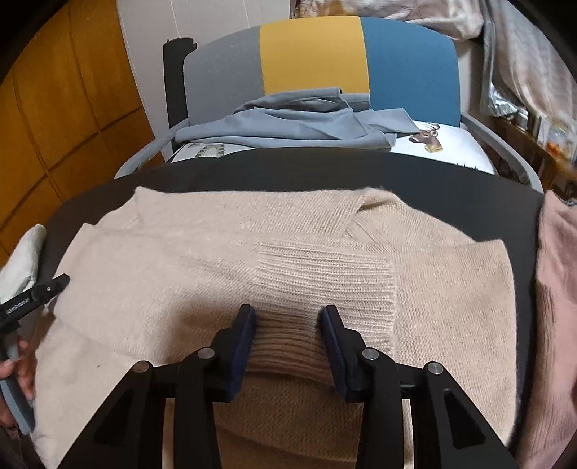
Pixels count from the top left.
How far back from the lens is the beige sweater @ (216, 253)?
5.7 inches
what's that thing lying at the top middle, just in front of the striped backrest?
it's a crumpled piece of grey-blue fabric, maybe a garment.
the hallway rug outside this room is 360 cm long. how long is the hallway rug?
360 cm
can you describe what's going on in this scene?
a beige piece of cloth is loosely folded on a black surface, with black gripper fingers reaching over it from the bottom. behind it there's a chair with a grey, yellow and blue back and some grey-blue fabric. another gripper and part of a hand show up at the left edge.
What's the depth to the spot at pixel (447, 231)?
6.3 inches
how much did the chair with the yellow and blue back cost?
i can't tell what the chair cost from a photo.
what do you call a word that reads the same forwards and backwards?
it's called a palindrome, like 'level'.
